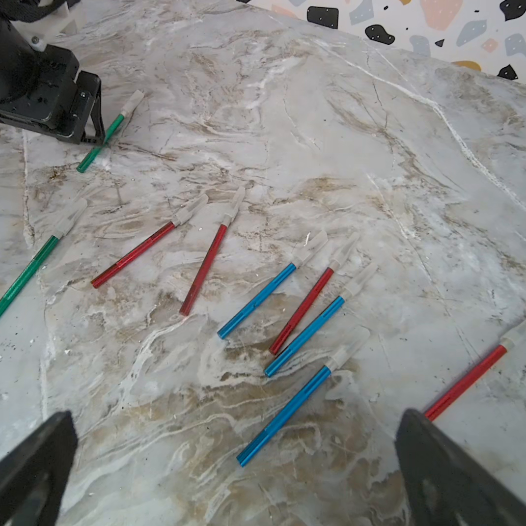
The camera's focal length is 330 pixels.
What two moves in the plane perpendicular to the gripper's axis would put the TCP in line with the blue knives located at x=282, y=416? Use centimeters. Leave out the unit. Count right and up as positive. +3.2, -13.4
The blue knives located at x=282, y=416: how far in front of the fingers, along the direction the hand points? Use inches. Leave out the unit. 4.2
